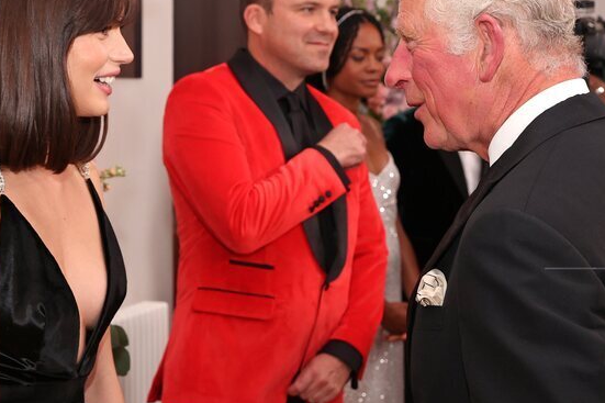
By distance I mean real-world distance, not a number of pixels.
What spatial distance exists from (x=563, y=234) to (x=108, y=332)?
905 mm

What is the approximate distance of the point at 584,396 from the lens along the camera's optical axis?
1095 millimetres

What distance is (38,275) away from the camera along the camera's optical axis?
1.55m

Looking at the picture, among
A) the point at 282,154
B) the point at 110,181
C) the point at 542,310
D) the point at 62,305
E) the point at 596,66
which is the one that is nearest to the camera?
the point at 542,310

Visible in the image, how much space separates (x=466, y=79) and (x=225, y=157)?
112 centimetres

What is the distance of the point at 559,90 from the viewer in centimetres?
131

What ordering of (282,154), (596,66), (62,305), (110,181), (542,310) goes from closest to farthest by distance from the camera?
1. (542,310)
2. (62,305)
3. (596,66)
4. (282,154)
5. (110,181)

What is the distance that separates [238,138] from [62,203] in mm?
803

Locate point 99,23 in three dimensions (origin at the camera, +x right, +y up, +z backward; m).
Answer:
(-0.30, 0.26, -1.62)

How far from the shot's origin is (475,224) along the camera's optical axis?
1.16 m

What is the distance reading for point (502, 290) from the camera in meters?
1.12

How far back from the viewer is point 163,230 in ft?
12.2

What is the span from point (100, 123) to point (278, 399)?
0.91 meters

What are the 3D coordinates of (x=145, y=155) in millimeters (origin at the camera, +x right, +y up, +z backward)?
(-510, 150, -3583)

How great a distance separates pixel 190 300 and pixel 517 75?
4.47 ft

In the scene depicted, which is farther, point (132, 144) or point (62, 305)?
point (132, 144)

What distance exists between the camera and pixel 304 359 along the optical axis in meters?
2.49

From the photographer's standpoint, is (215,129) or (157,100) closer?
(215,129)

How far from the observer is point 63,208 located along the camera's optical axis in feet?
5.56

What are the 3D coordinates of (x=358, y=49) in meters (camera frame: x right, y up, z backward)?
(0.17, 0.47, -3.42)

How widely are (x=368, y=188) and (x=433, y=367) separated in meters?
1.52

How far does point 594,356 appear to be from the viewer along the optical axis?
1.09 meters

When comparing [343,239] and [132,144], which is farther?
[132,144]
